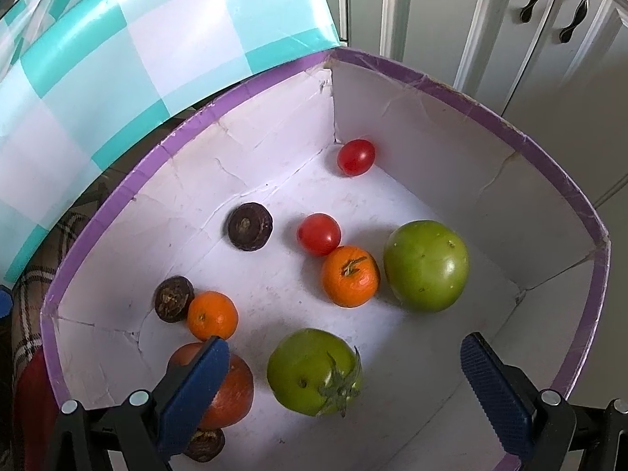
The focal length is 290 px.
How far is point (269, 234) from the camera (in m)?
0.225
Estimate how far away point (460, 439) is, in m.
0.136
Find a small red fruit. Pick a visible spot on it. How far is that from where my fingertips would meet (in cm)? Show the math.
Where the fingertips would meet: pixel (348, 337), depth: about 12.9 cm
Small red fruit: pixel (356, 156), depth: about 23.9 cm
Forward = object depth - fingertip depth = 23.9 - 12.9 = 11.0 cm
Right of the fingertips: about 0.8 cm
Down from the fingertips: about -12.5 cm
Distance = sqrt(forward^2 + right^2 + down^2) = sqrt(11.0^2 + 0.8^2 + (-12.5)^2) = 16.7 cm
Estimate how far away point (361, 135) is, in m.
0.243
